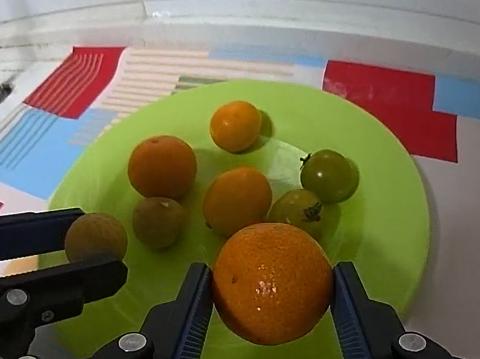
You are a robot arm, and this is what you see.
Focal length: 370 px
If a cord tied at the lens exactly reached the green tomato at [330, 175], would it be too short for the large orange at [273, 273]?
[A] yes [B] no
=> [B] no
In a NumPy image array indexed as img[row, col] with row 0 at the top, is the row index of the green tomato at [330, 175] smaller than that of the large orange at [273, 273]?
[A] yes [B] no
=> [A] yes
